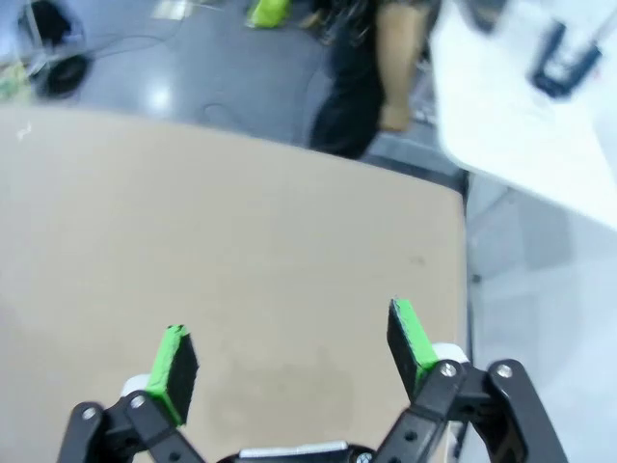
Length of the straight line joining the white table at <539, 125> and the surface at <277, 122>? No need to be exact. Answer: 1.29 metres
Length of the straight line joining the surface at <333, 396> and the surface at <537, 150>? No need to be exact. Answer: 0.69 metres
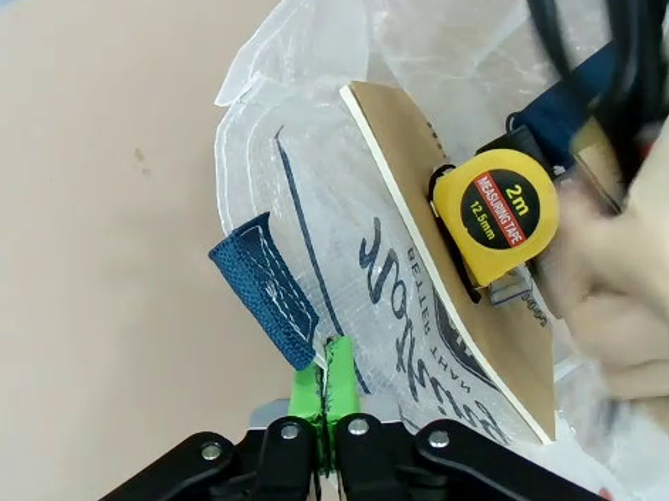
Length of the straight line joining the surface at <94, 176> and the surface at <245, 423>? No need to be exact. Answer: 0.21 metres
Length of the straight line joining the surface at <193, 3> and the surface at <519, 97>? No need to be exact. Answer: 0.25 metres
